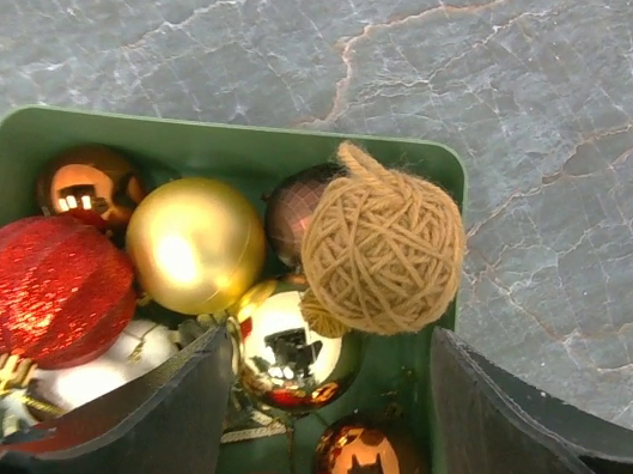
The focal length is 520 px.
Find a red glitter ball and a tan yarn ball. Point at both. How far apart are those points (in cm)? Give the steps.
Red glitter ball: pixel (50, 296), depth ≈ 17.3 cm
Tan yarn ball: pixel (384, 234), depth ≈ 16.3 cm
Offset across the image ≈ 11.3 cm
Depth offset = 17.3 - 16.3 = 1.0 cm
Distance = √(offset across the image² + depth offset²) = √(11.3² + 1.0²) = 11.3 cm
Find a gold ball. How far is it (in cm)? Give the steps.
Position in the image: (194, 231)
Opposite edges: (148, 292), (243, 196)
Size in pixels = √((243 - 148)² + (292 - 196)²) = 135 px
Actual size ≈ 5.3 cm
Depth = focal length · actual size / size in pixels = 520 · 5.3 / 135 = 20.4 cm
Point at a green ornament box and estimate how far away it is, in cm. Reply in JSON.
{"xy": [250, 156], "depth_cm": 22.3}
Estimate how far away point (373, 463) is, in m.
0.196
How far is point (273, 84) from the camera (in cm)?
26.6
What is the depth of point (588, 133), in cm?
26.5
